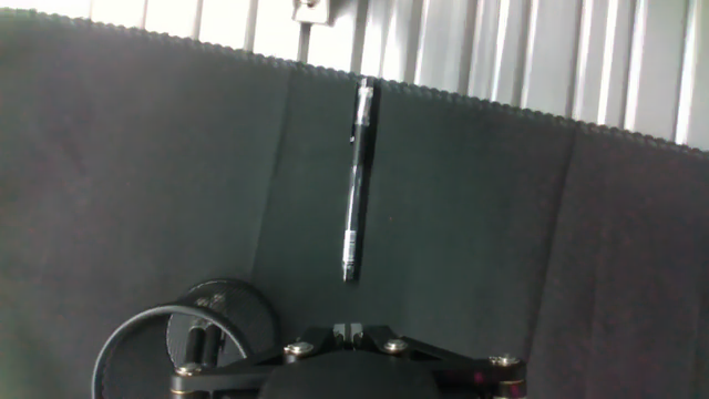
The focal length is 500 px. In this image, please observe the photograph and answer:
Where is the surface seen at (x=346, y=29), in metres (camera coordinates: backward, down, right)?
(-0.369, -0.122, -0.009)

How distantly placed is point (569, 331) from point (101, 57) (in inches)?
15.47

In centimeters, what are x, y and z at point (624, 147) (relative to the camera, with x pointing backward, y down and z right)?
(-36.5, -3.4, 19.3)

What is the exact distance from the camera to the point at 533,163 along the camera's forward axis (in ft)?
1.198

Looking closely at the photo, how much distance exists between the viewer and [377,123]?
0.367 m

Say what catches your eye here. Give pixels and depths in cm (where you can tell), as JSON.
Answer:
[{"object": "pen", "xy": [355, 182], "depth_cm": 36.5}, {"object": "cup", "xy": [183, 339]}]

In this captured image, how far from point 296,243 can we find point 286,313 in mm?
51

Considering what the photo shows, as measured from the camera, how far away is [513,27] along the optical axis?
369 mm

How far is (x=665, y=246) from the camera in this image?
363 mm

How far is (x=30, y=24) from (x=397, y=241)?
0.311 meters

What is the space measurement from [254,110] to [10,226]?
19.4 cm

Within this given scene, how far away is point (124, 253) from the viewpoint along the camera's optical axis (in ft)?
1.189

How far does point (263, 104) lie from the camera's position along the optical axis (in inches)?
14.44

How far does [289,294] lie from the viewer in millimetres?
362

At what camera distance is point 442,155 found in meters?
0.366
